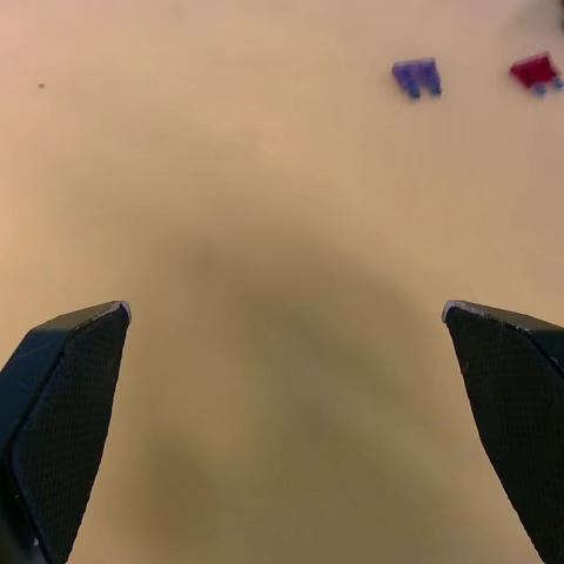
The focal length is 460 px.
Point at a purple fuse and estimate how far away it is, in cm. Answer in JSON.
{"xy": [417, 78], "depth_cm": 20.2}
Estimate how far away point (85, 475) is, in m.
0.07
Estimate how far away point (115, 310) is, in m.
0.10
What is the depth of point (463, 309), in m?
0.09
